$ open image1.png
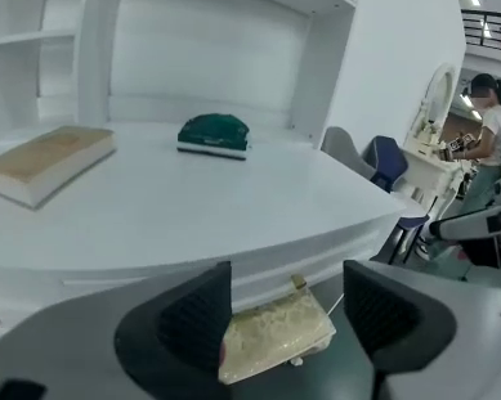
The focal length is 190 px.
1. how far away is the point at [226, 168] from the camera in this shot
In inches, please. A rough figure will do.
16
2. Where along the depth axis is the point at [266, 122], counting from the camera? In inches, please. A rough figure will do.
31
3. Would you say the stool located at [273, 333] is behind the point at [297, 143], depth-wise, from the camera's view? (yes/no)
No.
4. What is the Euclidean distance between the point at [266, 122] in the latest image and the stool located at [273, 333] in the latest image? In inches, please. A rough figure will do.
29
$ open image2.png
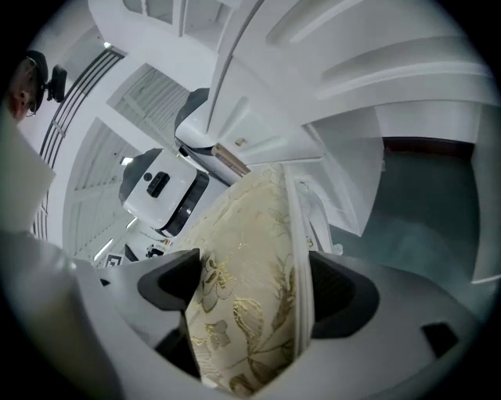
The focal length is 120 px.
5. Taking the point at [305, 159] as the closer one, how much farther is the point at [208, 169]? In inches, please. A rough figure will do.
27
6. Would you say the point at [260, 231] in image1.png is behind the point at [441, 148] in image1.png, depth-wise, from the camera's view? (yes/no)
No.
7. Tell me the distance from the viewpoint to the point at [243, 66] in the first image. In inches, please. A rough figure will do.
25
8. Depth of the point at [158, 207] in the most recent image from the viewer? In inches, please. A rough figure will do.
22
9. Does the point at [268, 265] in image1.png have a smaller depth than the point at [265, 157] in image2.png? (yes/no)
Yes.
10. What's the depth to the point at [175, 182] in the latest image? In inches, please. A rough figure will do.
25
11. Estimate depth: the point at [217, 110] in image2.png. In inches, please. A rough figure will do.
10
